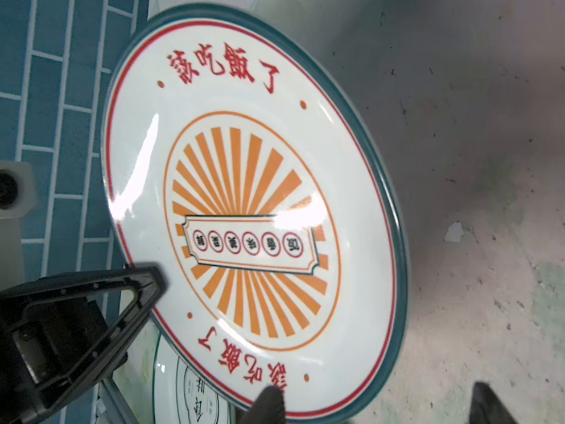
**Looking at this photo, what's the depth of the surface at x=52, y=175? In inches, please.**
Approximately 26 in.

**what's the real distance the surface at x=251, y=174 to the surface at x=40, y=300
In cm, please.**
13 cm

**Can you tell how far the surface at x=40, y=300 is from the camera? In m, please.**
Its depth is about 0.23 m.

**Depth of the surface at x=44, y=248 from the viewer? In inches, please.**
It's roughly 26 in from the lens.

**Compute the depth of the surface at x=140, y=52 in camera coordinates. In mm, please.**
Close to 179 mm.

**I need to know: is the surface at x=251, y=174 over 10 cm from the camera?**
yes

